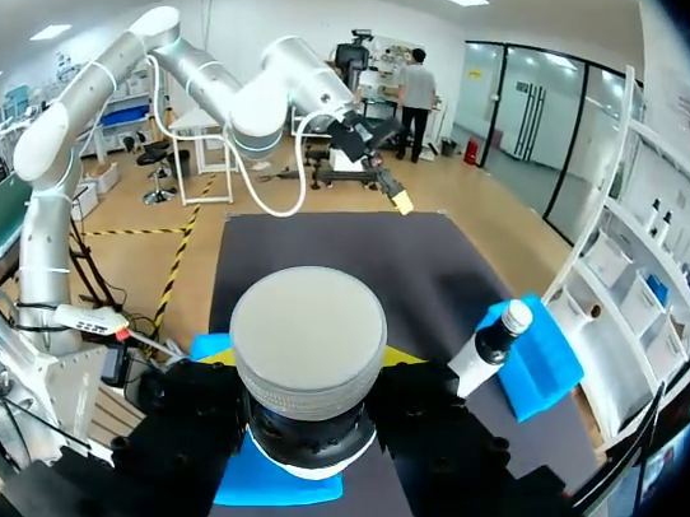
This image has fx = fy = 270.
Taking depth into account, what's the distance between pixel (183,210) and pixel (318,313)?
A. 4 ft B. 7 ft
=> B
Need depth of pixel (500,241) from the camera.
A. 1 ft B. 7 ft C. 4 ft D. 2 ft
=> B
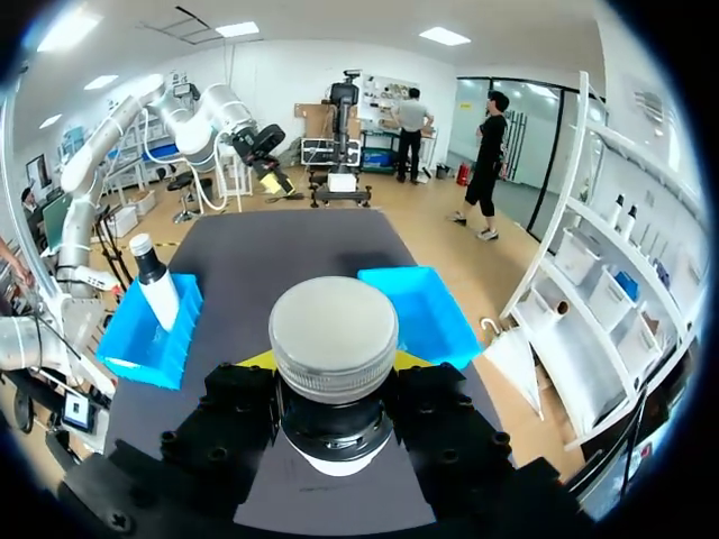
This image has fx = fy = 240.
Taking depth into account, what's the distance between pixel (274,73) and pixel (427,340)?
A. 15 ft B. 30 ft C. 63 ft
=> A
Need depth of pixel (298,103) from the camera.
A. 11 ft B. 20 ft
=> A
